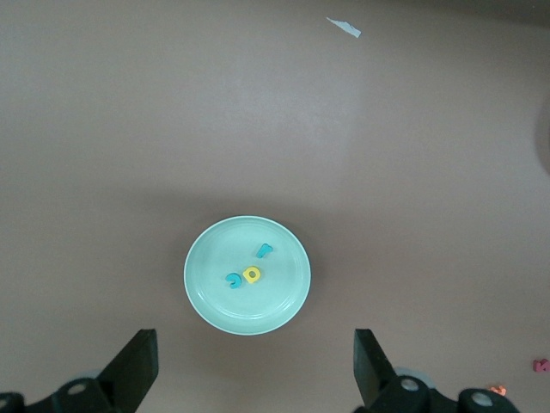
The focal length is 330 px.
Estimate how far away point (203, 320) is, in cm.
55.8
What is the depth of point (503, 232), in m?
0.552
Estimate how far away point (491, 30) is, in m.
0.495
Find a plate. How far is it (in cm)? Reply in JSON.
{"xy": [256, 307], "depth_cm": 55.1}
